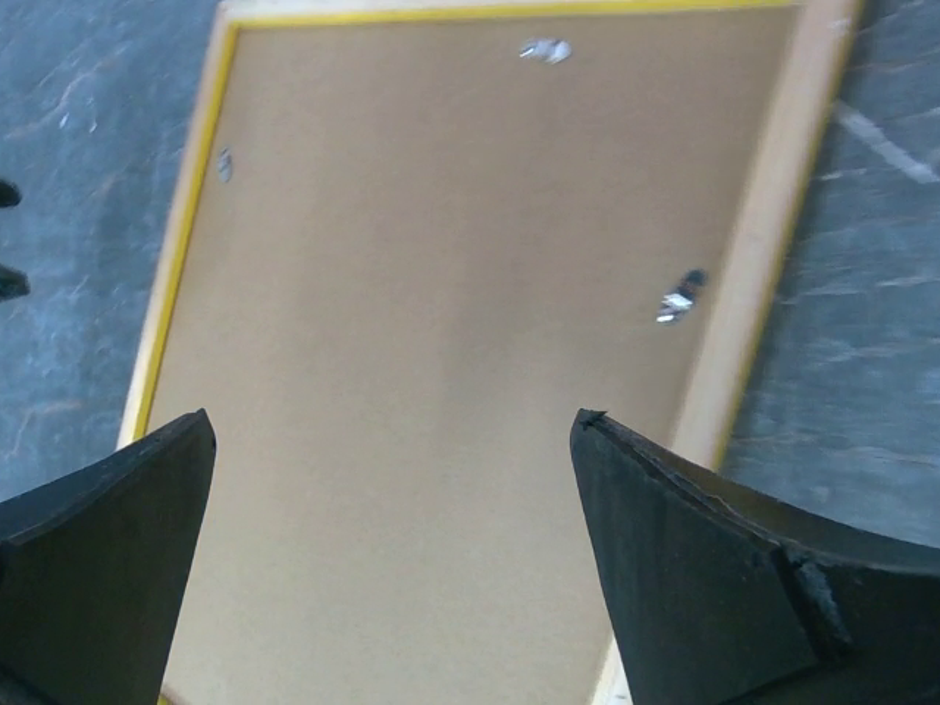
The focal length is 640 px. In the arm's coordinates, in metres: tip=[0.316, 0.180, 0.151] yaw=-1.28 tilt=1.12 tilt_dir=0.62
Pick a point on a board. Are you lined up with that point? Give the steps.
Board: pixel (454, 199)
Spot straight below the gripper: (577, 431)
Offset right in the image ≈ -0.055 m
Offset up in the image ≈ 0.113 m
Image right, in the arm's axes = (cos(yaw), sin(yaw)) = (cos(-1.28), sin(-1.28)) = (0.287, -0.958)
Image up, in the arm's axes = (-sin(yaw), cos(yaw)) = (0.958, 0.287)
Move = offset right × image right + offset up × image up = -0.055 × (0.287, -0.958) + 0.113 × (0.958, 0.287) = (0.092, 0.085) m
Goal = tip + move = (0.316, 0.180) + (0.092, 0.085) = (0.408, 0.265) m
Distance to move = √(0.092² + 0.085²) = 0.125 m
Lined up (within 0.02 m)? 0.125 ≥ 0.02, so no
